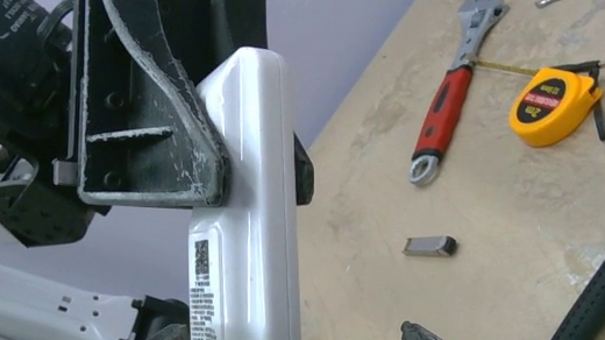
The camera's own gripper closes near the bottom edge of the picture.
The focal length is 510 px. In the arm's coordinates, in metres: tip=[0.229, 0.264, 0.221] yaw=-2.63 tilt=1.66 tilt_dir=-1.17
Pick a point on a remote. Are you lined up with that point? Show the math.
Remote: pixel (243, 275)
Going straight down, the gripper lands at: (292, 336)
Gap right in the picture ≈ 0.004 m
Gap up in the picture ≈ 0.007 m
Picture right, in the arm's axes = (cos(yaw), sin(yaw)) = (cos(-2.63), sin(-2.63)) = (-0.872, -0.490)
Picture up, in the arm's axes = (-sin(yaw), cos(yaw)) = (0.490, -0.872)
Move = gap right × picture right + gap up × picture up = 0.004 × (-0.872, -0.490) + 0.007 × (0.490, -0.872) = (0.000, -0.008) m
Target = tip + move = (0.229, 0.264) + (0.000, -0.008) = (0.229, 0.256) m
Distance to move = √(0.000² + (-0.008)²) = 0.008 m
Lined up (within 0.02 m)? 0.008 < 0.02, so yes
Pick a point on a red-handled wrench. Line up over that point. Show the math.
Red-handled wrench: pixel (448, 112)
Going straight down, the gripper lands at: (292, 336)
Gap right in the picture ≈ 0.024 m
Gap up in the picture ≈ 0.356 m
Picture right, in the arm's axes = (cos(yaw), sin(yaw)) = (cos(-2.63), sin(-2.63)) = (-0.872, -0.490)
Picture up, in the arm's axes = (-sin(yaw), cos(yaw)) = (0.490, -0.872)
Move = gap right × picture right + gap up × picture up = 0.024 × (-0.872, -0.490) + 0.356 × (0.490, -0.872) = (0.154, -0.322) m
Target = tip + move = (0.229, 0.264) + (0.154, -0.322) = (0.383, -0.058) m
Distance to move = √(0.154² + (-0.322)²) = 0.357 m
Lined up already (within 0.02 m)? 0.357 ≥ 0.02, so no
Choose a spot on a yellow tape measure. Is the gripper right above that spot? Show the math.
Yellow tape measure: pixel (555, 99)
Going straight down, the gripper lands at: (292, 336)
Gap right in the picture ≈ 0.095 m
Gap up in the picture ≈ 0.252 m
Picture right, in the arm's axes = (cos(yaw), sin(yaw)) = (cos(-2.63), sin(-2.63)) = (-0.872, -0.490)
Picture up, in the arm's axes = (-sin(yaw), cos(yaw)) = (0.490, -0.872)
Move = gap right × picture right + gap up × picture up = 0.095 × (-0.872, -0.490) + 0.252 × (0.490, -0.872) = (0.041, -0.266) m
Target = tip + move = (0.229, 0.264) + (0.041, -0.266) = (0.270, -0.002) m
Distance to move = √(0.041² + (-0.266)²) = 0.269 m
Lined up (within 0.02 m)? 0.269 ≥ 0.02, so no
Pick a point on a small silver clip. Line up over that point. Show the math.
Small silver clip: pixel (429, 246)
Going straight down, the gripper lands at: (292, 336)
Gap right in the picture ≈ -0.044 m (measured parallel to the ground, though from here the point appears right of the landing spot)
Gap up in the picture ≈ 0.226 m
Picture right, in the arm's axes = (cos(yaw), sin(yaw)) = (cos(-2.63), sin(-2.63)) = (-0.872, -0.490)
Picture up, in the arm's axes = (-sin(yaw), cos(yaw)) = (0.490, -0.872)
Move = gap right × picture right + gap up × picture up = -0.044 × (-0.872, -0.490) + 0.226 × (0.490, -0.872) = (0.149, -0.176) m
Target = tip + move = (0.229, 0.264) + (0.149, -0.176) = (0.378, 0.088) m
Distance to move = √(0.149² + (-0.176)²) = 0.231 m
Lined up already (within 0.02 m)? 0.231 ≥ 0.02, so no
